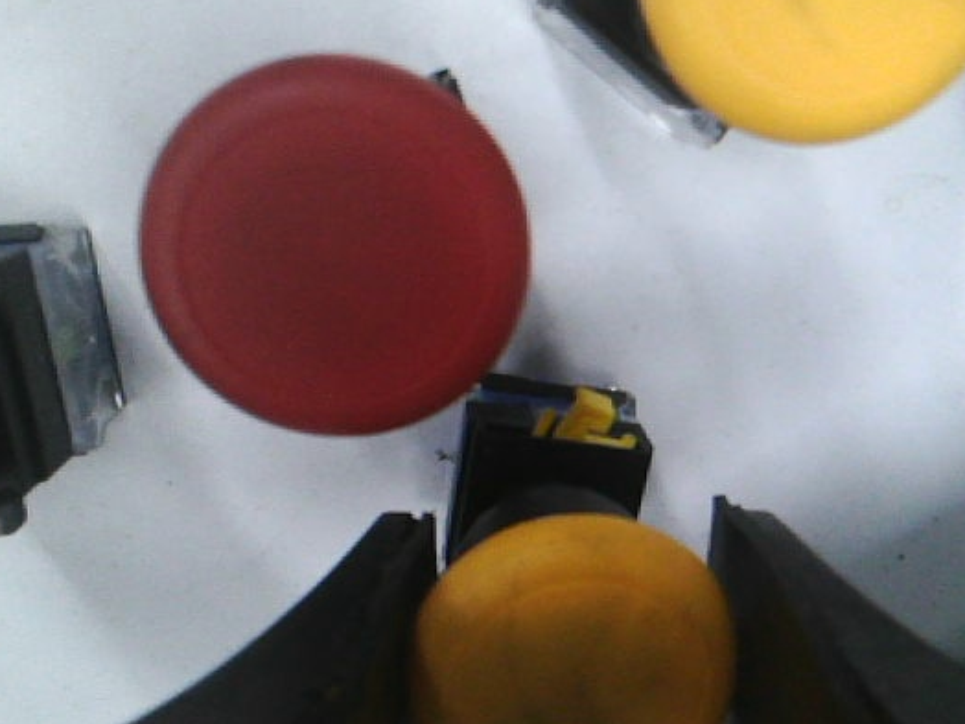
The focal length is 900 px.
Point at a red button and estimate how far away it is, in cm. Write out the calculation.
Location: (336, 242)
Endpoints: (142, 244), (527, 244)
Size in pixels = 527 − 142 = 385 px
Real size ≈ 3.7 cm
Depth = focal length × real size ÷ size in pixels = 900 × 3.7 ÷ 385 = 8.6 cm
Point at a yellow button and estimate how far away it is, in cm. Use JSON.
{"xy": [798, 52], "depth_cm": 8.8}
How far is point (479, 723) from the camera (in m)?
0.098
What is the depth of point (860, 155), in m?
0.170
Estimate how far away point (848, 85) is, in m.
0.090
